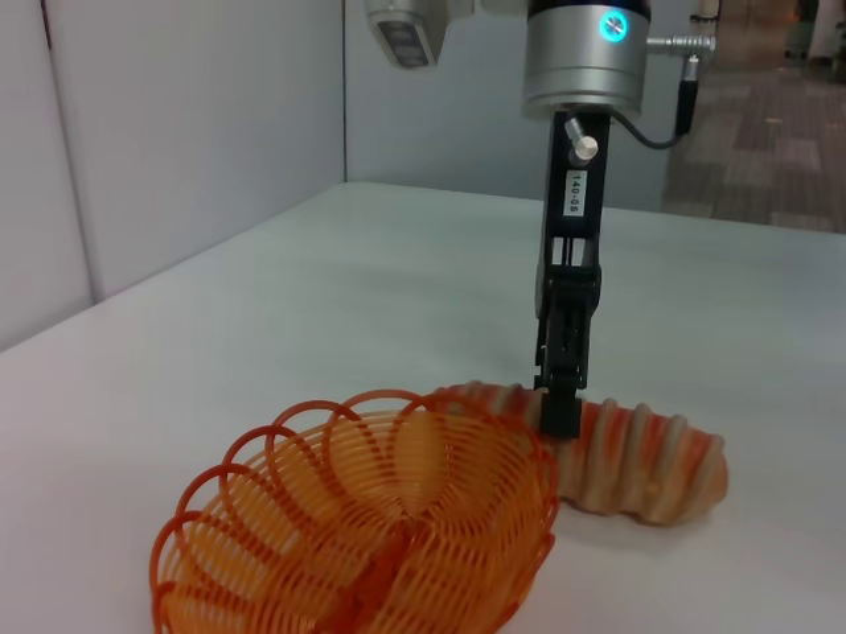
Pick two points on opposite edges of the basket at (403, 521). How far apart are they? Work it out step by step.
Actual size ~ 13.7 cm
Edge pixels: (176, 512), (557, 512)
Size in pixels = 557 - 176 = 381 px
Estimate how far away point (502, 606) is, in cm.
26.9
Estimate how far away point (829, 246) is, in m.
0.706
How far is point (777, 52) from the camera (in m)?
4.520
